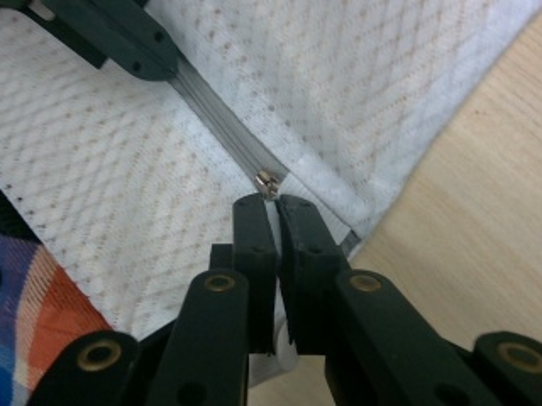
[INFO] the spot at (251, 120)–the spot at (473, 181) distance (mm): 69
[INFO] depth reading for the spot at (251, 120) (mm): 119
[INFO] proximity winner the spot at (332, 298) vs the spot at (122, 60): spot at (332, 298)
[INFO] how much farther the spot at (22, 279) is than the spot at (473, 181) (mm): 21
[INFO] the spot at (46, 158) depth (from camera) (mm): 129
[INFO] the spot at (26, 329) observed depth (mm): 132
[INFO] distance the spot at (26, 329) to the spot at (332, 298) (mm): 125
